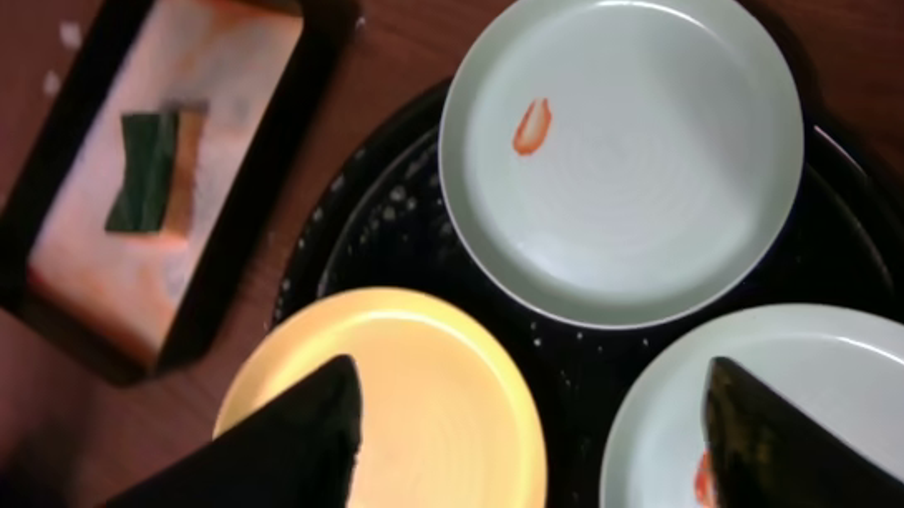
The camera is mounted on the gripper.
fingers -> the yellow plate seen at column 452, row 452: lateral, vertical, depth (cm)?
4.1 cm to the left, 17.1 cm down, 13.7 cm forward
